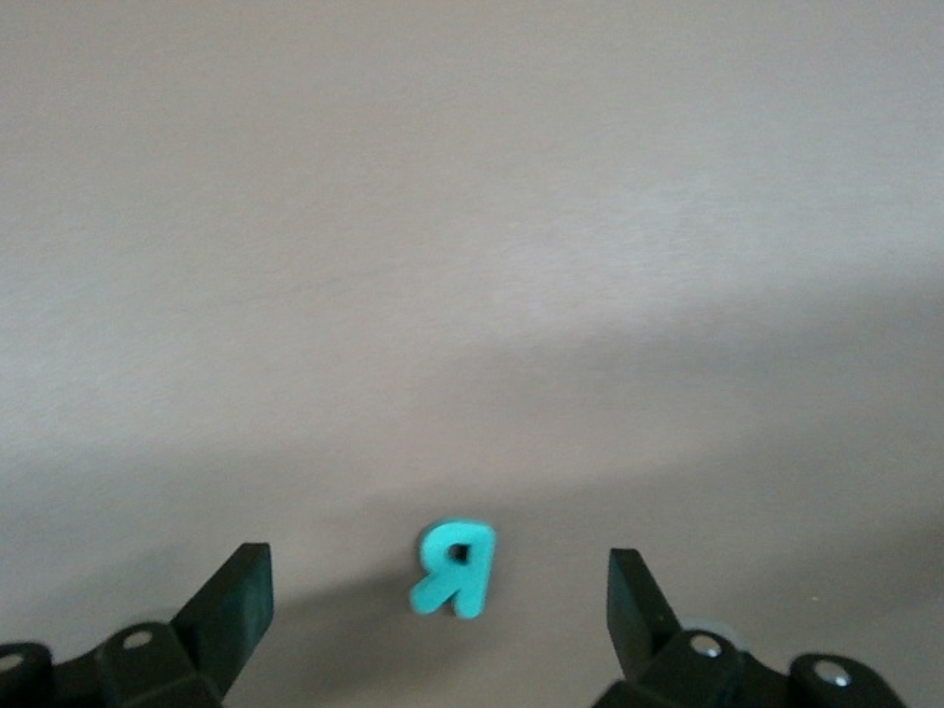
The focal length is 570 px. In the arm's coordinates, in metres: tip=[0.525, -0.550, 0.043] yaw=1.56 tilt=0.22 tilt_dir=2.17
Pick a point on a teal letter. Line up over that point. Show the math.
Teal letter: at (455, 570)
Where the gripper would land: (427, 537)
Error right in the picture ≈ 0.009 m
Error up in the picture ≈ -0.013 m
Picture right, in the arm's axes = (cos(yaw), sin(yaw)) = (cos(1.56), sin(1.56)) = (0.011, 1.000)
Picture up, in the arm's axes = (-sin(yaw), cos(yaw)) = (-1.000, 0.011)
Move = error right × picture right + error up × picture up = 0.009 × (0.011, 1.000) + (-0.013) × (-1.000, 0.011) = (0.013, 0.009) m
New position = tip + move = (0.525, -0.550) + (0.013, 0.009) = (0.538, -0.541) m
Distance to move = √(0.013² + 0.009²) = 0.016 m
Already lined up (within 0.02 m)? 0.016 < 0.02, so yes
